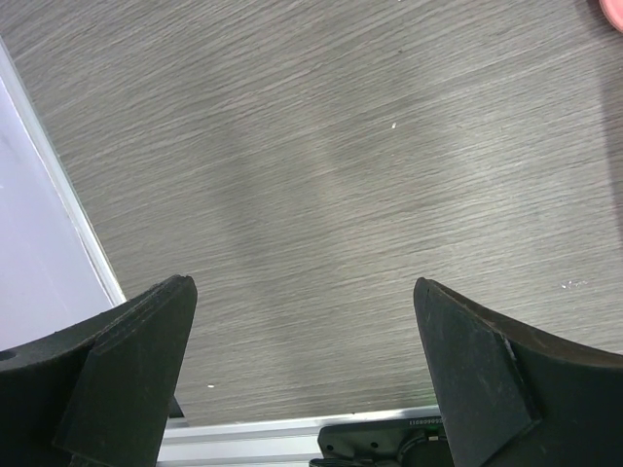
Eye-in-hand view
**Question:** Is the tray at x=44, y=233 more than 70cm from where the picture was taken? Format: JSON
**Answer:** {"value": false}

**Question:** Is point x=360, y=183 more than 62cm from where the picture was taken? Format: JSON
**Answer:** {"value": false}

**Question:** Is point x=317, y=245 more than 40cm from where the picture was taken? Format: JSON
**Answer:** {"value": false}

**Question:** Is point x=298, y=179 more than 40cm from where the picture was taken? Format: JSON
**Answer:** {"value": false}

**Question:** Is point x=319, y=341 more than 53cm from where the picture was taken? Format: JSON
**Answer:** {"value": false}

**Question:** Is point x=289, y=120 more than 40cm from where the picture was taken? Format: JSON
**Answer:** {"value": false}

